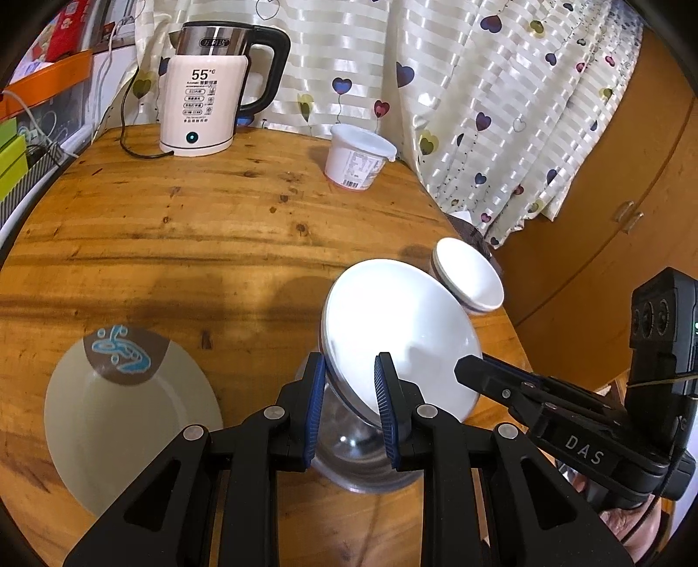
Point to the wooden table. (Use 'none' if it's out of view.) (x=196, y=244)
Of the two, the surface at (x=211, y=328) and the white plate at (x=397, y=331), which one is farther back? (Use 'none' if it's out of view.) the surface at (x=211, y=328)
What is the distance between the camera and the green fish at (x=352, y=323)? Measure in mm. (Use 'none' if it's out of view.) none
